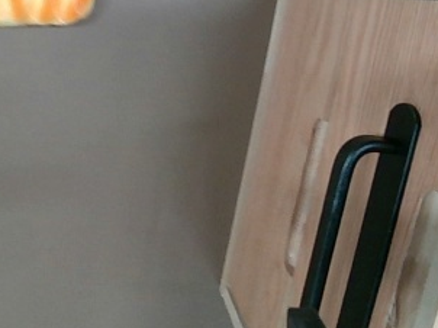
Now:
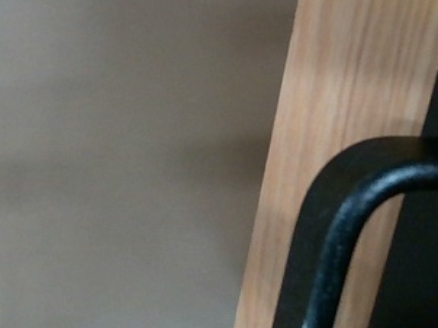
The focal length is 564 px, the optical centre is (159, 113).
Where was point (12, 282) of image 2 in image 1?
[47, 243]
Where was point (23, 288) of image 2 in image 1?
[55, 248]
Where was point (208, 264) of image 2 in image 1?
[185, 243]
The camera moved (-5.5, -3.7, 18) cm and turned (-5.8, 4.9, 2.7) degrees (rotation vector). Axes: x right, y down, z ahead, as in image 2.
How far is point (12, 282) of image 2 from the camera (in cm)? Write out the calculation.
In image 1: (47, 243)
Lens distortion: small
With the camera's turn undone = (47, 243) rotated by (5.8, -4.9, -2.7) degrees = (3, 192)
Disparity in y = 192 − 282 = -90 px
Pixels from centre = 192 − 113 = 79 px
Depth = (focal length × move down − pixels from centre × move ahead) / disparity = (564 × (-3.7) − 79 × 18) / (-90) = (-2086.8 − 1422) / (-90) = -3508.8 / (-90) = 39.0 cm
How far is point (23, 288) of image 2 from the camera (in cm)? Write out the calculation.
In image 1: (55, 248)
Lens distortion: small
With the camera's turn undone = (55, 248) rotated by (5.8, -4.9, -2.7) degrees = (12, 197)
Disparity in y = 197 − 288 = -91 px
Pixels from centre = 197 − 113 = 84 px
Depth = (focal length × move down − pixels from centre × move ahead) / disparity = (564 × (-3.7) − 84 × 18) / (-91) = (-2086.8 − 1512) / (-91) = -3598.8 / (-91) = 39.5 cm
